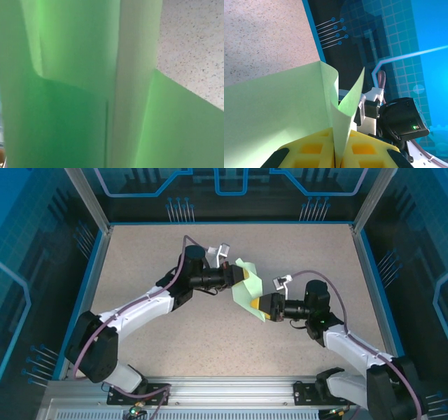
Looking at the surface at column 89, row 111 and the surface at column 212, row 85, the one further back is the surface at column 212, row 85.
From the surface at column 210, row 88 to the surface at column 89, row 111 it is 31.4 cm.
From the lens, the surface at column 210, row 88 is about 33.1 cm away.
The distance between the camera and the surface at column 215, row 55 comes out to 33.7 cm.
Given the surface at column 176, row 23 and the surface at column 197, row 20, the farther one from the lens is the surface at column 176, row 23.
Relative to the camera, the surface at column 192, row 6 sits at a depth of 42.8 cm.
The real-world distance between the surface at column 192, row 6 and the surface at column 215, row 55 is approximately 13.8 cm.
